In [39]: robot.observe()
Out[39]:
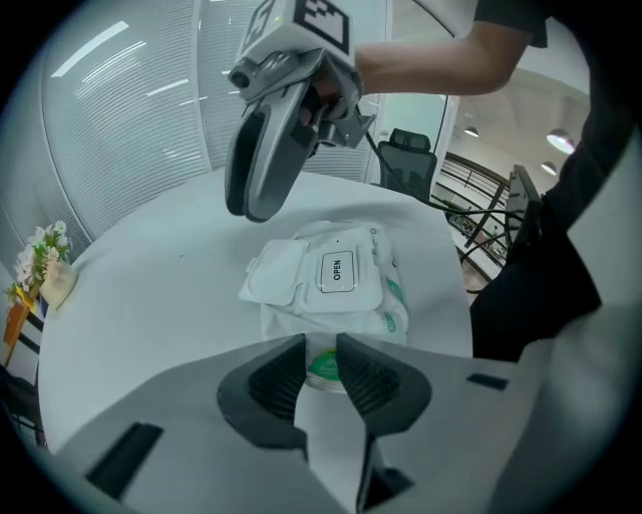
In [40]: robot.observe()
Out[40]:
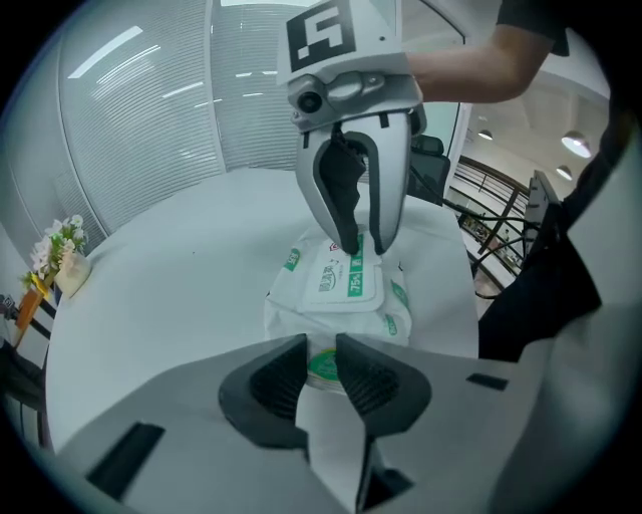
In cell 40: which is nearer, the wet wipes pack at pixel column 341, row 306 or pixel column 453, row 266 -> The wet wipes pack at pixel column 341, row 306 is in front.
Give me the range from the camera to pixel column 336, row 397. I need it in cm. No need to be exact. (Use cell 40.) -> The depth is 10 cm.
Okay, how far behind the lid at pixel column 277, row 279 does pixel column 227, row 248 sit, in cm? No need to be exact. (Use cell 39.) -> 8 cm farther.
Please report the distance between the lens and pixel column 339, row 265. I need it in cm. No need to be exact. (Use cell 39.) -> It's roughly 14 cm from the lens.
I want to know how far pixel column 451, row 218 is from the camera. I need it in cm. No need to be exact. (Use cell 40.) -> 31 cm or so.
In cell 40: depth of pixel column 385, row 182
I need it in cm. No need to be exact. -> It's about 9 cm away.
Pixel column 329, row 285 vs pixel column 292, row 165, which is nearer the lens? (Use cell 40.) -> I'd say pixel column 329, row 285.
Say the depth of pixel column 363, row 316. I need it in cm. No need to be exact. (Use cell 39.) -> That's 11 cm.
